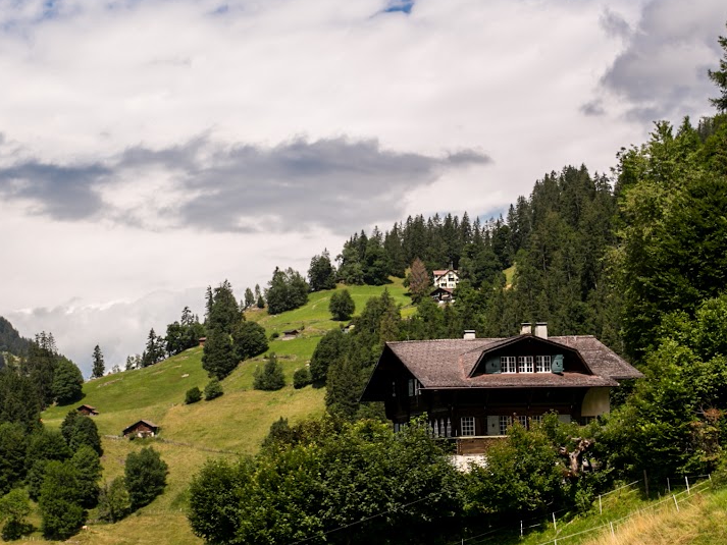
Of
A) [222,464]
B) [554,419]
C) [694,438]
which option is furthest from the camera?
[222,464]

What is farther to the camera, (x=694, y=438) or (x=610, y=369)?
(x=610, y=369)

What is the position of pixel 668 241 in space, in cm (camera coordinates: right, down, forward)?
(1732, -171, 5177)

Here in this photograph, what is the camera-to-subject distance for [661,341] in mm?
44739

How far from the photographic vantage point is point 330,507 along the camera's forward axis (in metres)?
44.0

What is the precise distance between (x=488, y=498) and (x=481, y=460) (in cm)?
513

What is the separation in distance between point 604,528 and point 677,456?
18.2 feet

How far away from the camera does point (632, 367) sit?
55.5m

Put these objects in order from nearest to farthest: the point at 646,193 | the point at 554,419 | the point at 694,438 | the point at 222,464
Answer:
the point at 694,438
the point at 554,419
the point at 646,193
the point at 222,464

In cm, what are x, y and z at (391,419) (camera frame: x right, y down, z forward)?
(179, 1027, 6004)

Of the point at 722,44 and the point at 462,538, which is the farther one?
the point at 722,44

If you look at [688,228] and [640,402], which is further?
[688,228]

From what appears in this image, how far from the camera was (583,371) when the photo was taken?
2081 inches

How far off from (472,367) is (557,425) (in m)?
6.38

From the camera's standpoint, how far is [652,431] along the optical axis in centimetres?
3968

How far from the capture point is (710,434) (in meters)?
38.4

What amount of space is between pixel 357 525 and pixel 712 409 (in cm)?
1781

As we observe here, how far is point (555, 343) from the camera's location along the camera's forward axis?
173 ft

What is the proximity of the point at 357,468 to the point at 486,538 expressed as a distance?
733 cm

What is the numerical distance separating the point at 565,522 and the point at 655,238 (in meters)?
19.4

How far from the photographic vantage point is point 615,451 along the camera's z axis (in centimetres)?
4472

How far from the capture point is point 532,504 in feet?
141

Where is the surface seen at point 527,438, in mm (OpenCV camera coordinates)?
(8301, 8585, 45130)
